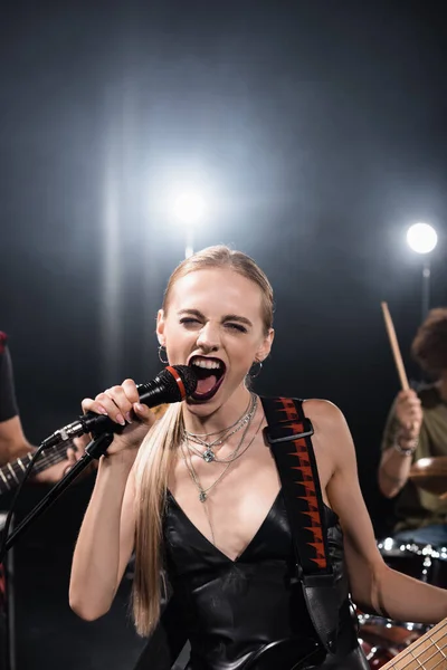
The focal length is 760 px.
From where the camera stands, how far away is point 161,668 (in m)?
1.83

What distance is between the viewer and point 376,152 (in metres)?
4.73

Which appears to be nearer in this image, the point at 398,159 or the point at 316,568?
the point at 316,568

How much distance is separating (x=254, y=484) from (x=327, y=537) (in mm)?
217

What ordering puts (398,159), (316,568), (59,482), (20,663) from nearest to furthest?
(59,482), (316,568), (20,663), (398,159)

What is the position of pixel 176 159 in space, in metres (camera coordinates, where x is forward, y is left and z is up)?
(4.36, 0.27, 1.01)

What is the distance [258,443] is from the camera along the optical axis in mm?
1945

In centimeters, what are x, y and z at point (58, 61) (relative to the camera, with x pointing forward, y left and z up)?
(405, 88, 145)

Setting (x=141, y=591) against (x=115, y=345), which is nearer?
(x=141, y=591)

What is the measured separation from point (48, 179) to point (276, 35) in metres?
1.60

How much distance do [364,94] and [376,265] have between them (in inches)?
41.3

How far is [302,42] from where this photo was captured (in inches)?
177

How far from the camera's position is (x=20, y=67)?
401cm

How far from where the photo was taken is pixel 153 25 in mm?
4246

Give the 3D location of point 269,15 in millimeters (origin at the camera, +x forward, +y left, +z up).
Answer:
(4406, -269, 1855)

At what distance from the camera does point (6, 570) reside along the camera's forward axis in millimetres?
3355

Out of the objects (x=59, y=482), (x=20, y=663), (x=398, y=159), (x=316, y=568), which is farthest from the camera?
(x=398, y=159)

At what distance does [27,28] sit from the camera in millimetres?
4023

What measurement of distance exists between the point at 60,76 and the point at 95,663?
10.1ft

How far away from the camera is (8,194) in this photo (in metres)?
4.04

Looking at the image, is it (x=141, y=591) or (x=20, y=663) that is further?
(x=20, y=663)

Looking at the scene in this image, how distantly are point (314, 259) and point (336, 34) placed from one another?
1.35 m

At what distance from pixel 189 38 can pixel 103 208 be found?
3.59 feet
